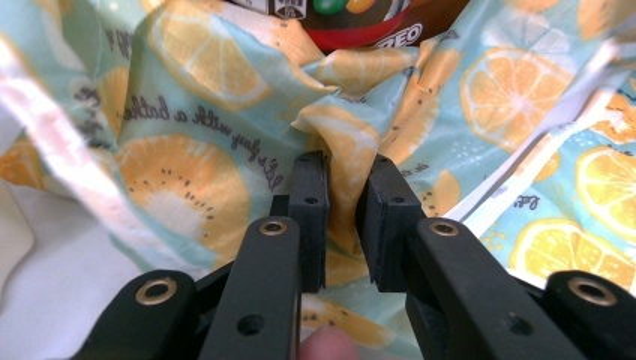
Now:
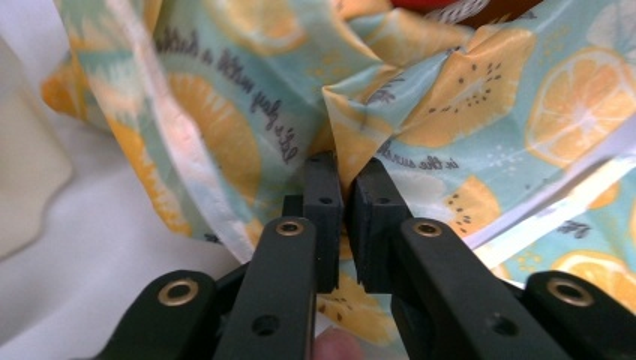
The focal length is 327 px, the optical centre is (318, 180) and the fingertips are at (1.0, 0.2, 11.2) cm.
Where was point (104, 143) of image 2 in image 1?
[68, 208]
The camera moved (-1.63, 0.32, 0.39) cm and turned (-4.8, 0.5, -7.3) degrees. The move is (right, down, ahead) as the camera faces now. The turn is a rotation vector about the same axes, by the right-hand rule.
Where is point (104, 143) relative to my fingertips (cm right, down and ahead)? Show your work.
Match in image 1: (68, 208)
Lens distortion: small
Corrected for the turn = (68, 208) rotated by (4.8, -0.5, 7.3) degrees = (64, 148)
Disparity in x = 64 - 104 = -40 px
Pixels from centre = 64 - 318 = -254 px
Depth = (focal length × move right - pixels from centre × move ahead) / disparity = (327 × (-1.63) - (-254) × 0.39) / (-40) = (-533.01 - (-99.06)) / (-40) = -433.95 / (-40) = 10.8 cm
Right of the camera = (x - centre x) × depth / focal length = (104 - 318) × 10.8 / 327 = -7.1 cm
Down from the camera = (y - centre y) × depth / focal length = (143 - 180) × 10.8 / 327 = -1.2 cm
From the fingertips = (right, down, depth) - fingertips = (-7.1, -1.2, 10.8) - (1.0, 0.2, 11.2) = (-8.1, -1.4, -0.4) cm
Between the fingers? no
